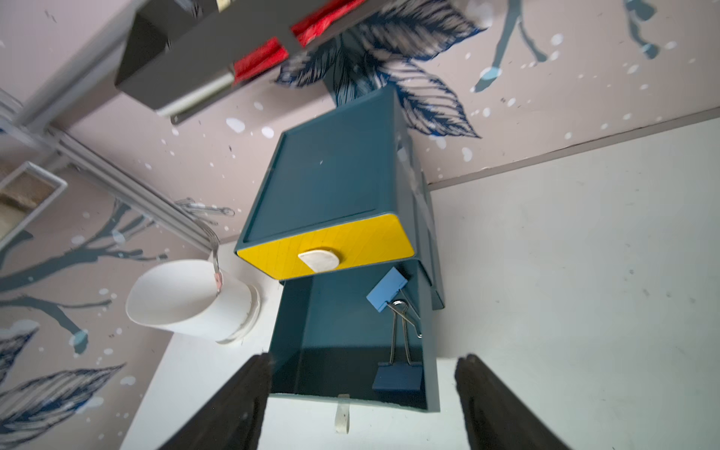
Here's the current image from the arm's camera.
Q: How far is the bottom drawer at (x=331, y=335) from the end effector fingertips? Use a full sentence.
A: From the fingertips, the distance to the bottom drawer comes to 0.258 metres.
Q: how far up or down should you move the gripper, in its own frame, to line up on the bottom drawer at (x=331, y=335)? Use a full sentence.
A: The gripper's vertical error to the bottom drawer at (x=331, y=335), expressed in its own frame, is 0.186 metres down.
